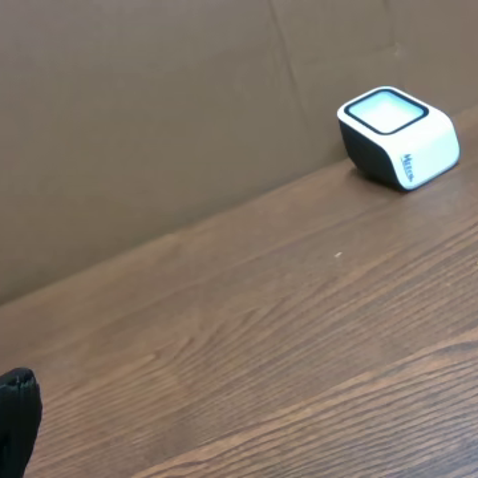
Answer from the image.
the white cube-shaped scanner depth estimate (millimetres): 473
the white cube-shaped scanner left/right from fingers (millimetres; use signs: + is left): -152
